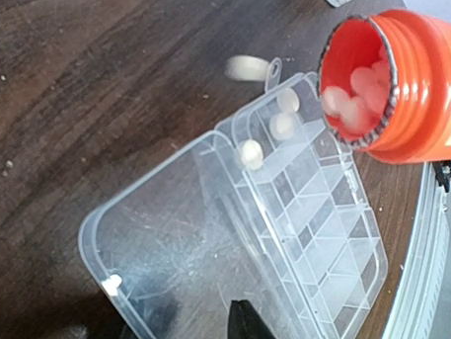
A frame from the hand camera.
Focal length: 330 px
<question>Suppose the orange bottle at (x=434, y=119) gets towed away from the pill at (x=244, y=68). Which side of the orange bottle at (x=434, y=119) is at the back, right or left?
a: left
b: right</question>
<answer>a</answer>
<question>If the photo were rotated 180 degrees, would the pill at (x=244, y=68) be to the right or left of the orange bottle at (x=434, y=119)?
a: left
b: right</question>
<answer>b</answer>
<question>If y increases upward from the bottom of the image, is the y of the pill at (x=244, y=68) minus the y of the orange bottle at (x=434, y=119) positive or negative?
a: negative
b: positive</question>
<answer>b</answer>
